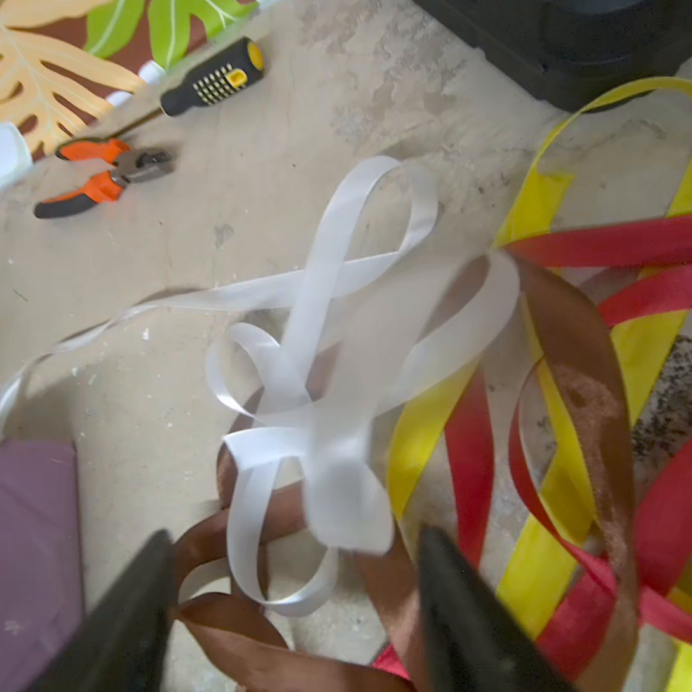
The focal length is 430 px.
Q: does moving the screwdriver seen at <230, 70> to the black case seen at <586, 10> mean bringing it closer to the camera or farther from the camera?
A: Closer
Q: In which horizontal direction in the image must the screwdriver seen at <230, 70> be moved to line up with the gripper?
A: Right
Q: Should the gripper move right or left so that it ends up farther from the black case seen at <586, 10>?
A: Left
